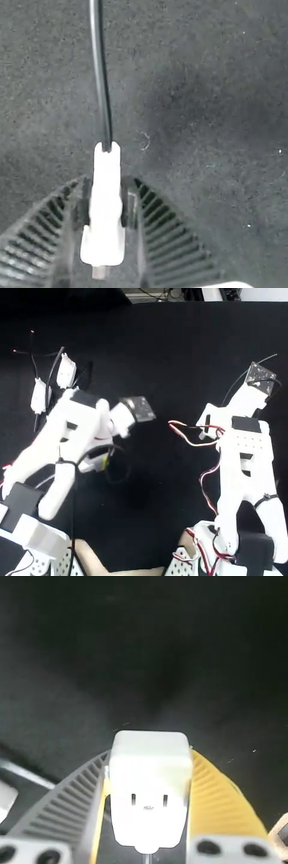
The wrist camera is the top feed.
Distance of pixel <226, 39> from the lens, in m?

0.158 metres

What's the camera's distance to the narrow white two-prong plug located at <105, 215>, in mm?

119 millimetres

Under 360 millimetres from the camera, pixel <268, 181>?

yes

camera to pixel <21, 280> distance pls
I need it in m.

0.081 metres

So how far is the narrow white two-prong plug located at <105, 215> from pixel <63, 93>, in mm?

79 millimetres

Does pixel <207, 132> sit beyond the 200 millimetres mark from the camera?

no

